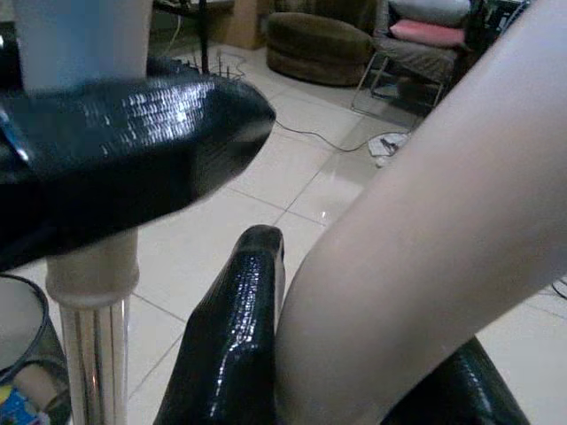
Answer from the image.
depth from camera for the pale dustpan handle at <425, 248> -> 5.6cm
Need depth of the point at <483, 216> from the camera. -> 5.3cm
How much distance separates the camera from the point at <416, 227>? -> 5.7cm
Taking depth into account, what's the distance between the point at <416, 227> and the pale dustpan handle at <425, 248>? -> 0.4cm
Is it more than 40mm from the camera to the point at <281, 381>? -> yep
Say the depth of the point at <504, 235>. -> 5.2cm
